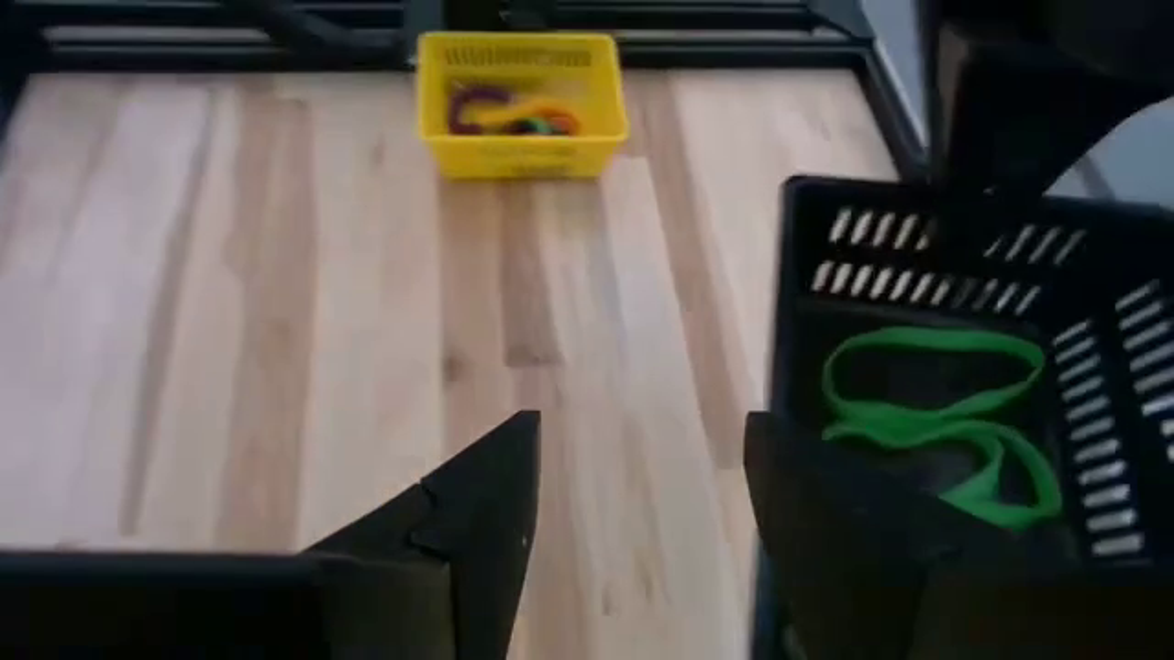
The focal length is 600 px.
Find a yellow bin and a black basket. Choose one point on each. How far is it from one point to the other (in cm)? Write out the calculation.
Yellow bin: pixel (564, 65), depth: about 49.0 cm
Black basket: pixel (1050, 272), depth: about 19.0 cm
Gap in the image plane: about 26.3 cm
Depth gap = 49.0 - 19.0 = 30.0 cm
Total distance = sqrt(gap in the image plane^2 + depth gap^2) = sqrt(26.3^2 + 30.0^2) = 39.9 cm
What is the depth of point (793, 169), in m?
0.512
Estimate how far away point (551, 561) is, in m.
0.361
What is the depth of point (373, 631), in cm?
4.4
